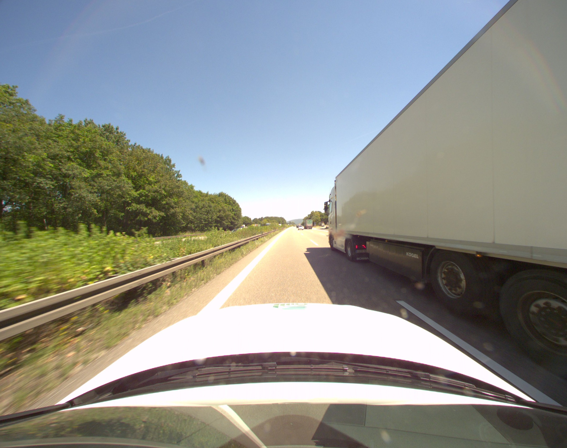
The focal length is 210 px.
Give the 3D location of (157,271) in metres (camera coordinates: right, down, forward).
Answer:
(-2.94, 1.07, 4.78)

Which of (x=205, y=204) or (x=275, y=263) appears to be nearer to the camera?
(x=275, y=263)

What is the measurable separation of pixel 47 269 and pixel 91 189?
33917mm

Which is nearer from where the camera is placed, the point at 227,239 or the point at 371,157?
the point at 371,157

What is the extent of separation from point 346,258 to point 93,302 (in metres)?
8.64

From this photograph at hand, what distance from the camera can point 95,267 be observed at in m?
3.57

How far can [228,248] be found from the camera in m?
10.2

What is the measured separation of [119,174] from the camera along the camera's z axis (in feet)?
105

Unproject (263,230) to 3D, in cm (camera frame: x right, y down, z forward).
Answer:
(-269, 89, 2346)

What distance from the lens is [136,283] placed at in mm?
4042

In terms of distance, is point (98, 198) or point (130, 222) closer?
point (98, 198)

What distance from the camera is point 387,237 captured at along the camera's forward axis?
5504 millimetres

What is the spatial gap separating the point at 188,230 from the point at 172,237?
227ft

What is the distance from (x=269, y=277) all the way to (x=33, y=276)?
453cm

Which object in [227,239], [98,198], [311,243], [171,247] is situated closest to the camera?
[171,247]

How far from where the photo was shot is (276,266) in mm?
7917

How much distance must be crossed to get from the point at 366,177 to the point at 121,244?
6.70 m

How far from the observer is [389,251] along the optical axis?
17.8ft

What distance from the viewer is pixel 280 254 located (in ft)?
36.8

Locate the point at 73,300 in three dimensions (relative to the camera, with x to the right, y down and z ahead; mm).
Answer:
(-2947, 1051, 2922)

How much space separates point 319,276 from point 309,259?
3.14 meters

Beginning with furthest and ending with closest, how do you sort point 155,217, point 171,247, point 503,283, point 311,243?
point 155,217 → point 311,243 → point 171,247 → point 503,283

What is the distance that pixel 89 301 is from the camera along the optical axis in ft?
10.2
